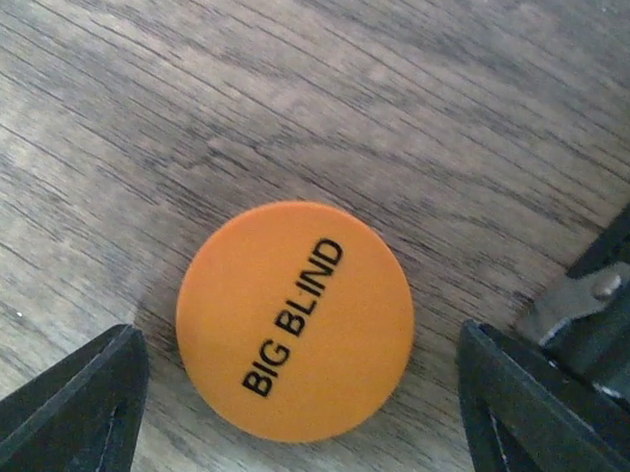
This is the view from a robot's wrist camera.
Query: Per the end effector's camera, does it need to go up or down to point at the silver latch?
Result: up
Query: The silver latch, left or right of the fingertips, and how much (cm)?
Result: right: 5 cm
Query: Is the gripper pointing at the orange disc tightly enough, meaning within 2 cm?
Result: yes
